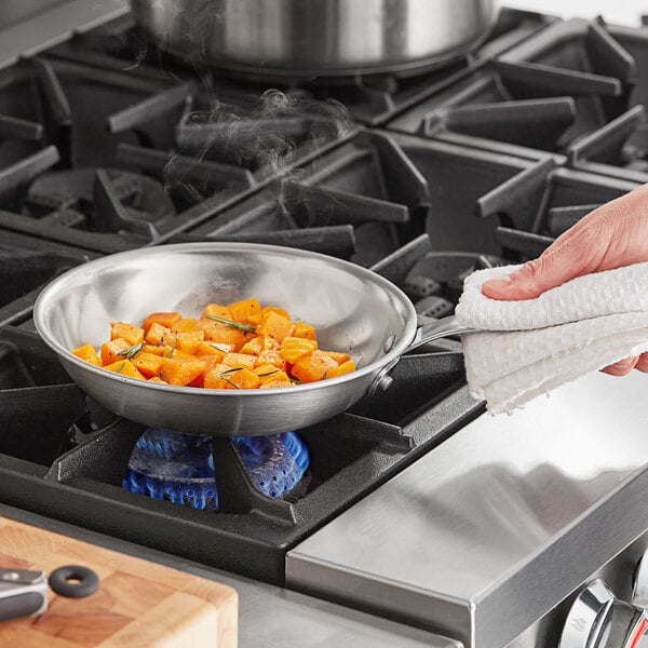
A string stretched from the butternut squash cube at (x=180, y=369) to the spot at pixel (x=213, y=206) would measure 0.31 m.
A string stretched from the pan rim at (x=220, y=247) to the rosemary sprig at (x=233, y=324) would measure 0.07 m.
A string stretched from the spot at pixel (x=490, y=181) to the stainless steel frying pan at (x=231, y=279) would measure 0.33 m.
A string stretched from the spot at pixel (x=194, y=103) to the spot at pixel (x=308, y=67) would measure 0.09 m.
